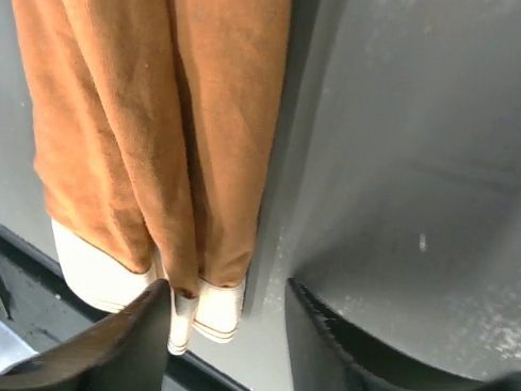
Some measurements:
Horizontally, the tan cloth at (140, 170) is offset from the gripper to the left.
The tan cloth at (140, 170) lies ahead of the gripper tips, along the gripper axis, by 1.0 cm.
